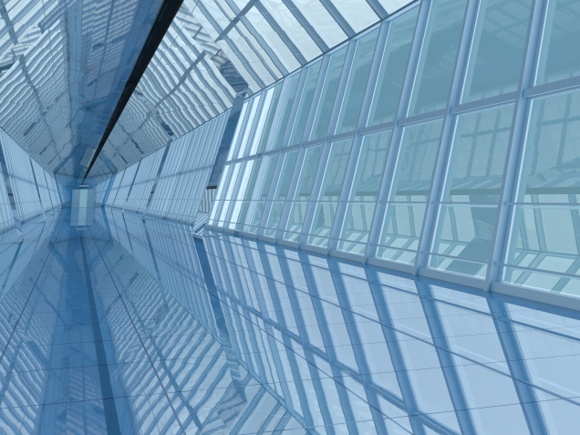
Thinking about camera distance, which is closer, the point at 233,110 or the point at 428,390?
the point at 428,390

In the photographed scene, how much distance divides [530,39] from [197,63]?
8502mm

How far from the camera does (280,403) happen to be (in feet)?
15.5

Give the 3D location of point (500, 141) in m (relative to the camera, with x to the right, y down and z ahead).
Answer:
(9.89, -3.42, 36.79)

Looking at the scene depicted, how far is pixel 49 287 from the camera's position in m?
10.8

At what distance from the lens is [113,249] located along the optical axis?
18.2 meters

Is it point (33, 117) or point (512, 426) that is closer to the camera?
point (512, 426)

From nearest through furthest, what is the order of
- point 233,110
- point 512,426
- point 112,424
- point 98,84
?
point 512,426 < point 112,424 < point 98,84 < point 233,110

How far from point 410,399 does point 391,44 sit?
3260 centimetres

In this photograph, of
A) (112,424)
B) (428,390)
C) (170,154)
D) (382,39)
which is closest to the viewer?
(112,424)

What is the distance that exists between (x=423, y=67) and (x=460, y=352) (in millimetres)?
30976

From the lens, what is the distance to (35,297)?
9.81 m

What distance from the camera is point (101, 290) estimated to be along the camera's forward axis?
10.4 metres

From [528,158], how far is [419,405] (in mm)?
35187

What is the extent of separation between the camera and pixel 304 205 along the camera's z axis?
33.3 meters

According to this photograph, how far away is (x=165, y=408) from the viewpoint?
472 centimetres

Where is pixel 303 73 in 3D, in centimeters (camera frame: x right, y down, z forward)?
(35, -382, 2109)

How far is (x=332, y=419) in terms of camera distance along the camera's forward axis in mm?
4403

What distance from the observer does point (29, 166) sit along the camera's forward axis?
39982 mm

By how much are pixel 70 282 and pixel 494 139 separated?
28.4 metres

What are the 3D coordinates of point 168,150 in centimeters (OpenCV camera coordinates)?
(-638, -345, 4169)

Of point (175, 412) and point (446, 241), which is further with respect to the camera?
point (446, 241)

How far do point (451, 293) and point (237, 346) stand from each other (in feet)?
11.6
